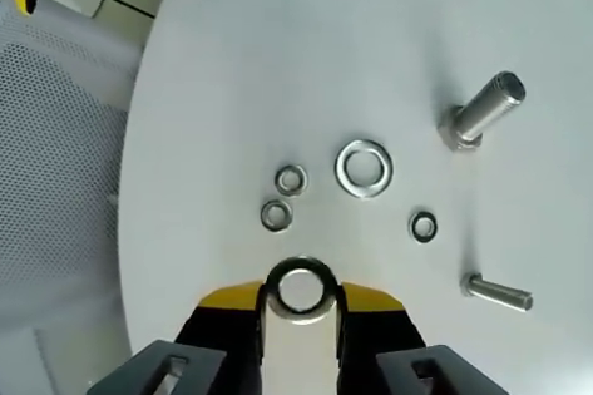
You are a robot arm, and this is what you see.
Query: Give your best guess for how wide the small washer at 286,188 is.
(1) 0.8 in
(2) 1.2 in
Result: (1) 0.8 in
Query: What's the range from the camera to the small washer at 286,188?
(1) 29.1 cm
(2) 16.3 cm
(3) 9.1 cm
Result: (2) 16.3 cm
